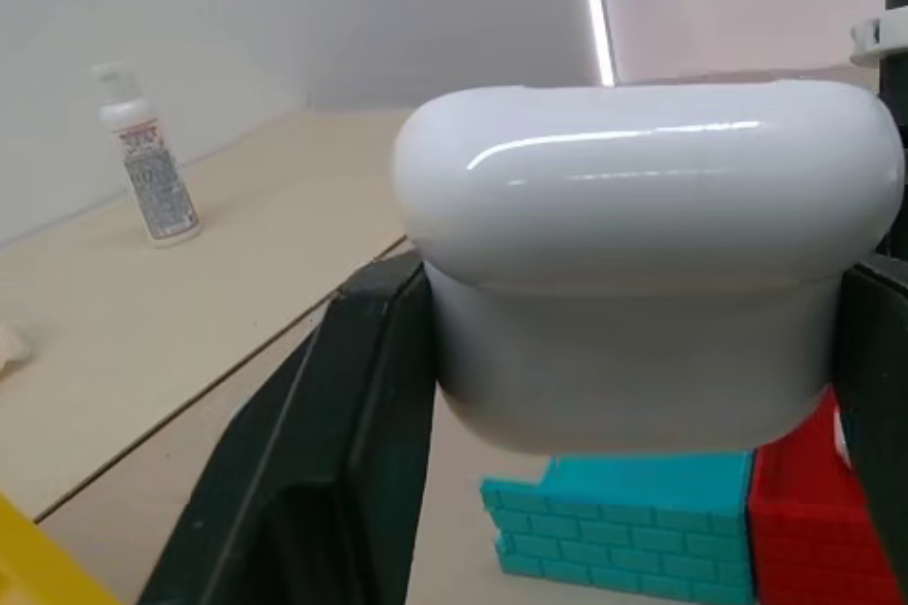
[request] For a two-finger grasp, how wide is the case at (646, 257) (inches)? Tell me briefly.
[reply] About 1.9 inches across.
